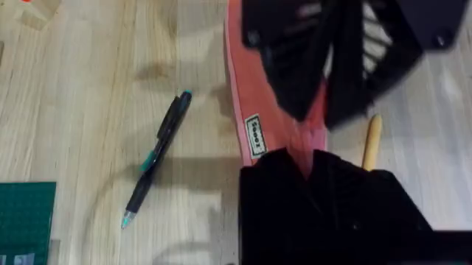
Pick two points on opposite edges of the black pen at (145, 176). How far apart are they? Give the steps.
Physical span ≈ 14.5 cm
Edges: (121, 227), (186, 91)
Span in pixels = √((186 − 121)² + (227 − 91)²) = 151 px
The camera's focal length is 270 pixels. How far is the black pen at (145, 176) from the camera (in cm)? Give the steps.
Distance = focal length × physical span ÷ span in pixels = 270 × 14.5 ÷ 151 = 25.9 cm
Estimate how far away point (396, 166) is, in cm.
27.6
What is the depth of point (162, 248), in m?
0.251
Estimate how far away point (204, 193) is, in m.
0.263
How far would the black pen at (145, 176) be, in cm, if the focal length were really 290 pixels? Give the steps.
Distance = focal length × physical span ÷ span in pixels = 290 × 14.5 ÷ 151 = 27.8 cm
